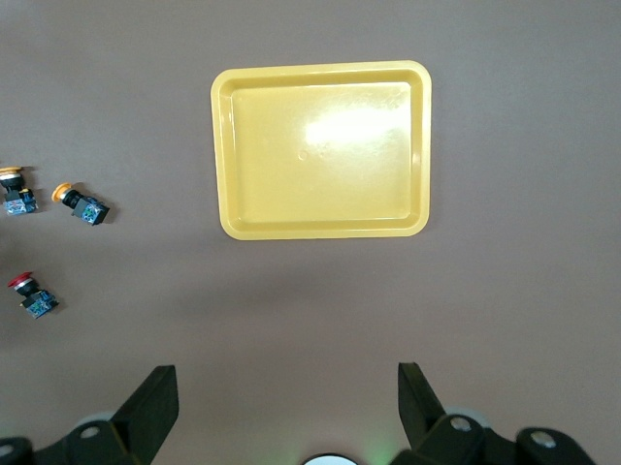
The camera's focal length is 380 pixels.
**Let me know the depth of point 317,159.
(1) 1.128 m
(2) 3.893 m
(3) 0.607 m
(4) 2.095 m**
3

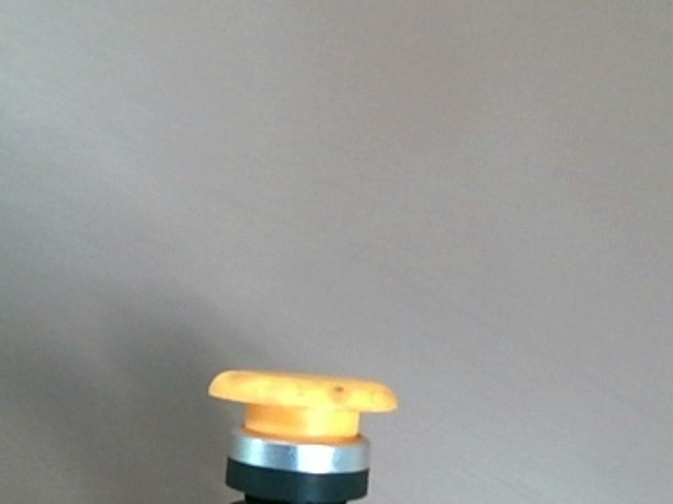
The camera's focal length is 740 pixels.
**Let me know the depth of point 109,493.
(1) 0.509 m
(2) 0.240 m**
2

